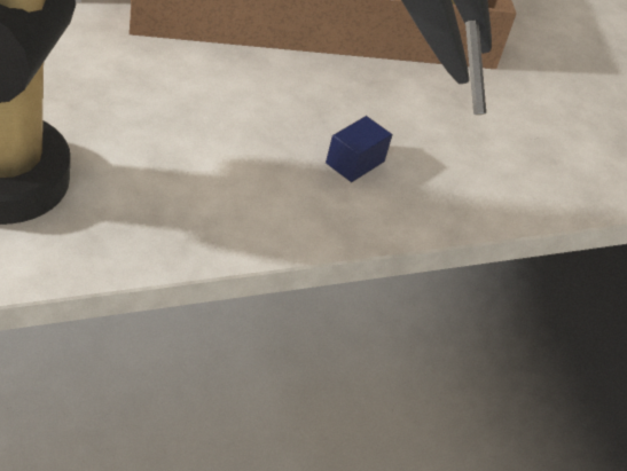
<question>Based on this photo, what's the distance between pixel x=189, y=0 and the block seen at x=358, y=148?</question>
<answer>roughly 249 millimeters</answer>
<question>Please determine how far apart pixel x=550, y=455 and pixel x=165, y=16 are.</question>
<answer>roughly 1006 millimeters</answer>
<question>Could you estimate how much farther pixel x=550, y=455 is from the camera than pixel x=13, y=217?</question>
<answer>roughly 848 millimeters</answer>
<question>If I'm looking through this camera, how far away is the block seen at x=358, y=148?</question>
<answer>roughly 1047 millimeters</answer>
